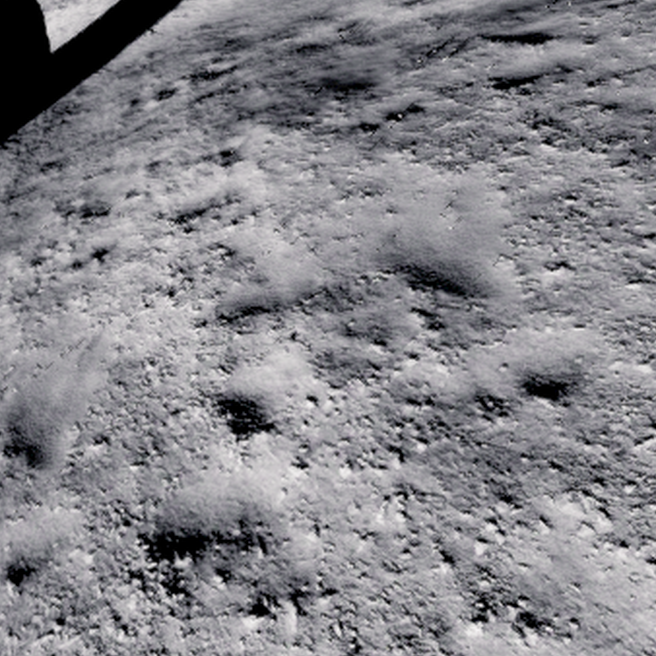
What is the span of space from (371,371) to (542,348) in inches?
49.4

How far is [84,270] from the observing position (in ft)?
25.7

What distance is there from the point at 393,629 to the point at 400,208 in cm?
368

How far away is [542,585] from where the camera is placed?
3600mm

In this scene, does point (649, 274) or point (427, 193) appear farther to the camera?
point (427, 193)

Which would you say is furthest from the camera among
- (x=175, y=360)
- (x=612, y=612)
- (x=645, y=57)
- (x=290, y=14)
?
(x=290, y=14)

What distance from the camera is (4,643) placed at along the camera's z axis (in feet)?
15.1

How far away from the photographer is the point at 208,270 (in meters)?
6.56

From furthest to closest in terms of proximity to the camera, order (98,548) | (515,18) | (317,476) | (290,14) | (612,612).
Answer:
(290,14), (515,18), (98,548), (317,476), (612,612)

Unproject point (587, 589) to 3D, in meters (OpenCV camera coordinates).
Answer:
(1.36, 1.34, 3.52)

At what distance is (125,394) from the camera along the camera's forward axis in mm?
5919

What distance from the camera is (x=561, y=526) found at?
3.75 meters

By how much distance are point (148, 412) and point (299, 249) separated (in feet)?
6.80

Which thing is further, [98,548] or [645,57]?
[645,57]

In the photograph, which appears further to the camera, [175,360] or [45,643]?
[175,360]

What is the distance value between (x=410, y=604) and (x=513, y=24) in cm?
722

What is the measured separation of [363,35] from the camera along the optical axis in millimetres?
9714

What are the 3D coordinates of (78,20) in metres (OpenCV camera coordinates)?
(-10.62, -13.10, 24.64)

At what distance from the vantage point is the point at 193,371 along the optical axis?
5697 mm

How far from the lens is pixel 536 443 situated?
4098 mm

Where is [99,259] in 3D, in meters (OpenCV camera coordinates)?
(-2.94, -0.92, 7.85)

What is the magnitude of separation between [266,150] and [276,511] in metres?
4.73

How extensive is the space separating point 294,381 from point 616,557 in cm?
249
